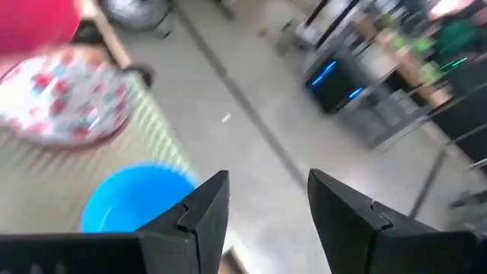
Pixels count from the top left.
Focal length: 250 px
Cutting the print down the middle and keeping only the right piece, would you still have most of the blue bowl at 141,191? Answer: No.
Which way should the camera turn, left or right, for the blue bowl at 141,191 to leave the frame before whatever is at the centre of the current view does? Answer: Right.
